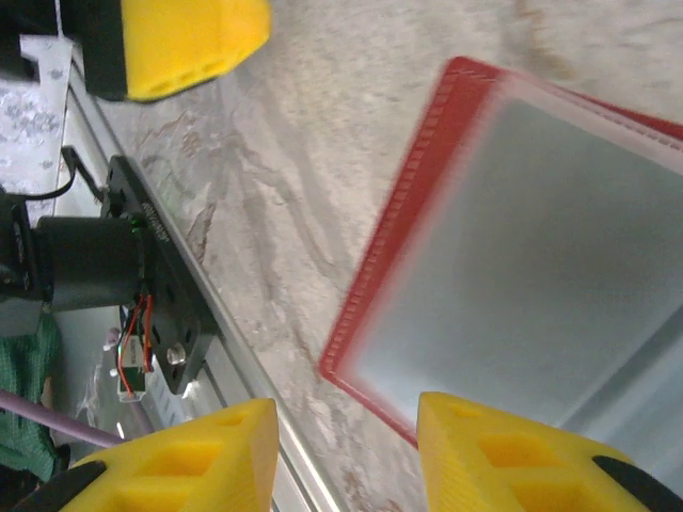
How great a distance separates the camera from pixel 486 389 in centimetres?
11.9

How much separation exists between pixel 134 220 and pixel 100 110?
0.175 m

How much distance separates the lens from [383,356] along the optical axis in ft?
0.465

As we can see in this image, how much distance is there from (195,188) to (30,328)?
0.420 feet

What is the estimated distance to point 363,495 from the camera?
161 mm

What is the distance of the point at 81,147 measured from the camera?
1.452ft

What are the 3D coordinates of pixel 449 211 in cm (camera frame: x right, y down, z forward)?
(3.2, -1.3, 12.4)

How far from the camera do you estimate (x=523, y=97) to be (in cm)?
10.7

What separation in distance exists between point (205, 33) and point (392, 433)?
0.542ft

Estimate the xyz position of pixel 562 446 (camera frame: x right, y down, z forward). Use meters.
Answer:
(0.035, 0.030, 0.066)

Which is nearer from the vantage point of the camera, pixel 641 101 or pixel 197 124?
pixel 641 101

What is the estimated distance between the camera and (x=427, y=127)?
121 millimetres

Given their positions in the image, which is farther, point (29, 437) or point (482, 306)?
point (29, 437)

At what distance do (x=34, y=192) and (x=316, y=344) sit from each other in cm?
52.2

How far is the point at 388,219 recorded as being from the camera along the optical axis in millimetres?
135

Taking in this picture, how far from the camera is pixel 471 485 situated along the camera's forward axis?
5.8 centimetres

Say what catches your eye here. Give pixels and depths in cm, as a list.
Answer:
- pale pocket (534,277): 10.8 cm

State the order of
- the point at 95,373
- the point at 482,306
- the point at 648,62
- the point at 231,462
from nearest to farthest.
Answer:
the point at 231,462 → the point at 648,62 → the point at 482,306 → the point at 95,373
